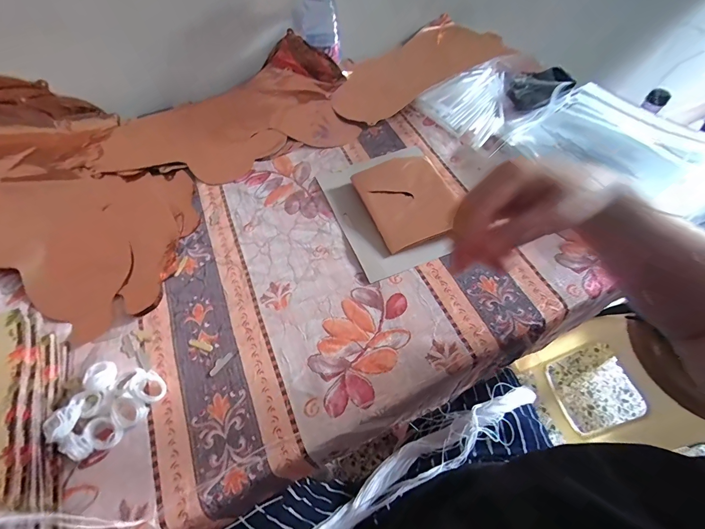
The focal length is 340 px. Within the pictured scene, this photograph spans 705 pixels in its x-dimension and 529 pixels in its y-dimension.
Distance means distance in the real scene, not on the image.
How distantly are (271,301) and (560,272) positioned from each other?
338 mm

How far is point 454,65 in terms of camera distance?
712mm

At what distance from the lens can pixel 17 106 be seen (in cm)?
48.9

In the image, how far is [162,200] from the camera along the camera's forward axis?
0.465 meters

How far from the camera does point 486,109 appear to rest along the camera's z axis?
518 mm

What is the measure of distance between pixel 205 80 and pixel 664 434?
3.562ft

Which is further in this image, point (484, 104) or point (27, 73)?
point (27, 73)

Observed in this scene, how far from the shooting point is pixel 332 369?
342mm

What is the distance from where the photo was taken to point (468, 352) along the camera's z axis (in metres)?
0.347

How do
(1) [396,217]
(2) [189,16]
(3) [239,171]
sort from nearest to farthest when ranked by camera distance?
(1) [396,217], (3) [239,171], (2) [189,16]

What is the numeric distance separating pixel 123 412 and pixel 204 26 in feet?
2.048

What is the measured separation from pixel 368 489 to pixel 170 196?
482mm

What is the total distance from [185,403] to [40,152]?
1.493ft

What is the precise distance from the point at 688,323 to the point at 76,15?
3.152 feet

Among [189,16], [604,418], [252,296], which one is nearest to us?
[252,296]

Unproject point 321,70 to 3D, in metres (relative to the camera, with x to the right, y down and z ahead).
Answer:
(-0.054, -0.341, 0.591)

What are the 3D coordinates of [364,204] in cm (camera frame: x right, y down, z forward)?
(1.5, -7.9, 44.6)

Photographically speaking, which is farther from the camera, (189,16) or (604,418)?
(604,418)

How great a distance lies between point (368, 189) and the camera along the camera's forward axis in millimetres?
452

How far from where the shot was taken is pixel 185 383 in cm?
33.8

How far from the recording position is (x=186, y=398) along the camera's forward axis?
0.331m

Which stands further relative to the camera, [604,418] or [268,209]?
[604,418]

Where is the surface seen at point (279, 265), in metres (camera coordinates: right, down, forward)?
(-0.088, 0.001, 0.410)
